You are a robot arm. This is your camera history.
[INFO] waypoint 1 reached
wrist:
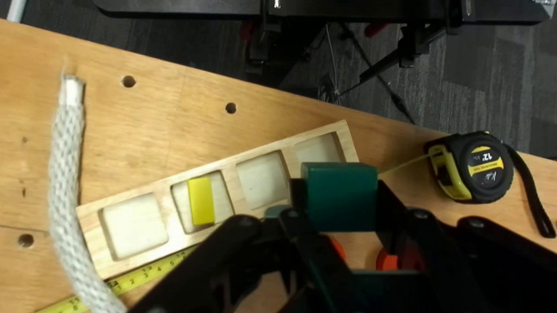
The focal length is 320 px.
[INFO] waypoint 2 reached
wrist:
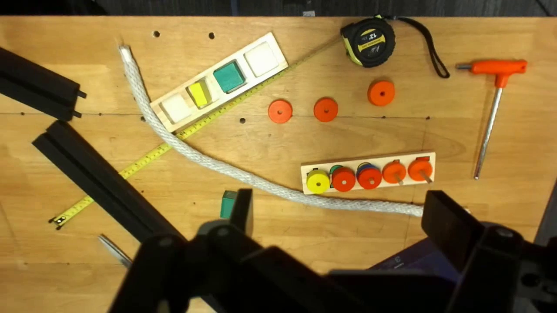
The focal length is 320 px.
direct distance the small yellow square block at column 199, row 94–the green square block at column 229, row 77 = 0.052 meters.
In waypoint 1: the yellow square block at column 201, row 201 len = 0.033 meters.
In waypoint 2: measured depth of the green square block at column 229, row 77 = 0.458 meters.
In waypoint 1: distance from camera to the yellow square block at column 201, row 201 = 0.222 meters.
